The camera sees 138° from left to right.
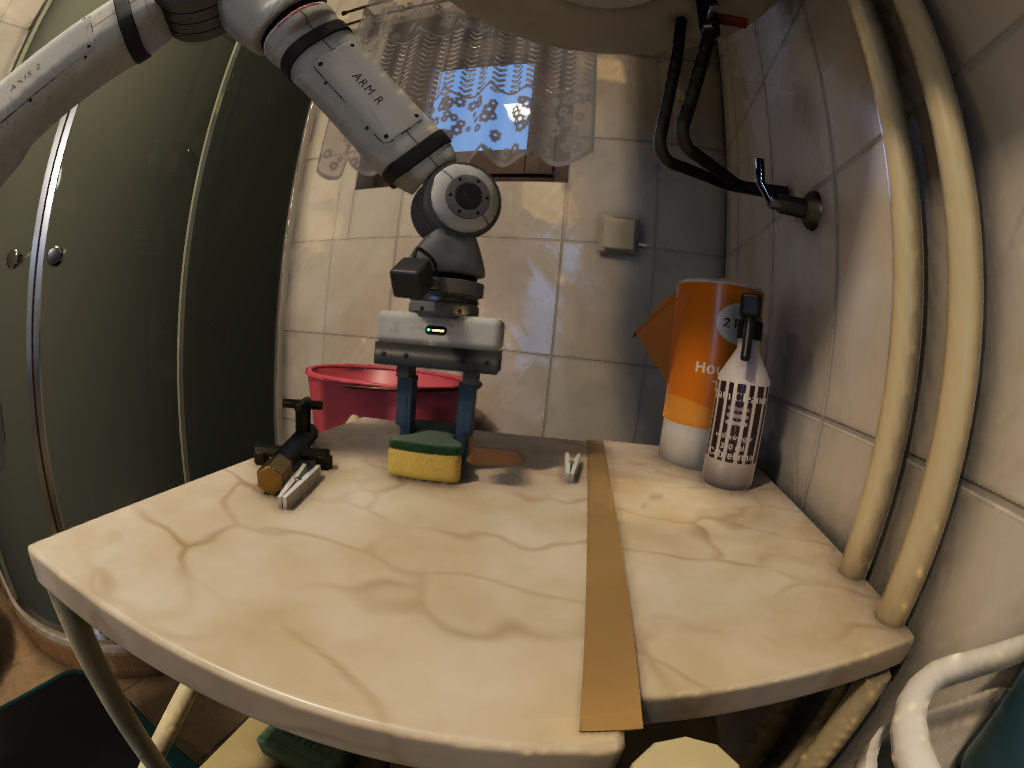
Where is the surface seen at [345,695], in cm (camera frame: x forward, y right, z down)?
(11.9, -6.1, 11.4)

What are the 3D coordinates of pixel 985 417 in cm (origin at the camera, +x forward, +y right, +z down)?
(12.6, 25.5, 1.8)

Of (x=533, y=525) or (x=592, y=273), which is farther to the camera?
(x=592, y=273)

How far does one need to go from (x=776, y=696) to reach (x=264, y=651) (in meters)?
0.228

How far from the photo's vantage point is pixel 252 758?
23.1 centimetres

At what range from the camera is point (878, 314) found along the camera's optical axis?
0.249m

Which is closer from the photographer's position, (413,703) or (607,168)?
(413,703)

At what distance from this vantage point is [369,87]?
0.943 feet

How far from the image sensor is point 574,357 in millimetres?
892

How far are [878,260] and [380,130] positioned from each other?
16.77 inches

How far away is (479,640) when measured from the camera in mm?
164

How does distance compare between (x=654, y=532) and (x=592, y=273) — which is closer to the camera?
(x=654, y=532)

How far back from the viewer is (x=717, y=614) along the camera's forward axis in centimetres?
18.9

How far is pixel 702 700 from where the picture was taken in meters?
0.134

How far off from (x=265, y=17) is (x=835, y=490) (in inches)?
25.58

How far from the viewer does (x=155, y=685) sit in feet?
1.995

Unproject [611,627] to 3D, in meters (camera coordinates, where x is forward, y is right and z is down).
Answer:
(0.176, 0.047, 0.115)

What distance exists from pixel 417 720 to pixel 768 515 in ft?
1.110

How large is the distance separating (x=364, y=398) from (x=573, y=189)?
1.999 feet

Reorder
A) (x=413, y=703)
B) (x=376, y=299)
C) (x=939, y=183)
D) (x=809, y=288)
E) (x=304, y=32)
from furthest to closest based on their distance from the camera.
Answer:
(x=376, y=299)
(x=809, y=288)
(x=304, y=32)
(x=939, y=183)
(x=413, y=703)

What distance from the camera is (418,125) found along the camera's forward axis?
1.028 ft

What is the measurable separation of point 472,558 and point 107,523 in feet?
0.796

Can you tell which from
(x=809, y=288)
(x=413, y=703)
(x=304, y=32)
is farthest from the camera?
(x=809, y=288)
